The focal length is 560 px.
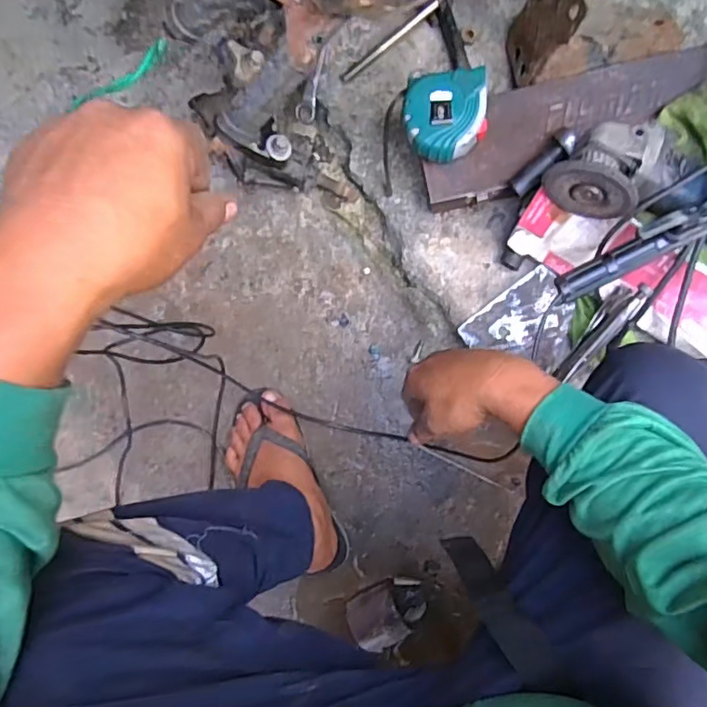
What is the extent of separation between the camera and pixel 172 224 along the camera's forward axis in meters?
0.285

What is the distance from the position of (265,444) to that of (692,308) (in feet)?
1.779

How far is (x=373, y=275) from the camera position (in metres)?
0.753

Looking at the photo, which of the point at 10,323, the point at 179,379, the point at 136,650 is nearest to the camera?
the point at 10,323

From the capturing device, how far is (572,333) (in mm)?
652

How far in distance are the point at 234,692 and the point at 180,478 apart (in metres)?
0.489

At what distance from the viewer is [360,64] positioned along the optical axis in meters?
0.725

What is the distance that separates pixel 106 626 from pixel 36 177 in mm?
234

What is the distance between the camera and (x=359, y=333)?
29.85 inches

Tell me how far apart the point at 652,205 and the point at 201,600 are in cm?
55.1

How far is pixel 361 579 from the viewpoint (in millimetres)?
763

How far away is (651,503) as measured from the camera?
32.6 cm

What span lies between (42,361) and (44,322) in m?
0.017

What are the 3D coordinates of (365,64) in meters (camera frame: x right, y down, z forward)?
(0.021, -0.363, 0.722)

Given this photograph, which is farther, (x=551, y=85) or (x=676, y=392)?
(x=551, y=85)

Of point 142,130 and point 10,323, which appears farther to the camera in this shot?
point 142,130

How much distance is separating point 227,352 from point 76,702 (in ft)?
1.738

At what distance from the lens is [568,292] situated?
0.547 meters

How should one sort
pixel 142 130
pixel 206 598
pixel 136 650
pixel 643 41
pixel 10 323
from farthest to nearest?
1. pixel 643 41
2. pixel 206 598
3. pixel 136 650
4. pixel 142 130
5. pixel 10 323

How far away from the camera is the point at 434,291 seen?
0.707 metres

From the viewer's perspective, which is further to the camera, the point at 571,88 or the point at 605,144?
the point at 571,88

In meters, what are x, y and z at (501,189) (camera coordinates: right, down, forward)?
(0.173, -0.188, 0.632)

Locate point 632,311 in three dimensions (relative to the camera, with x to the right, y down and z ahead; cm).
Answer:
(31.1, -4.7, 58.2)
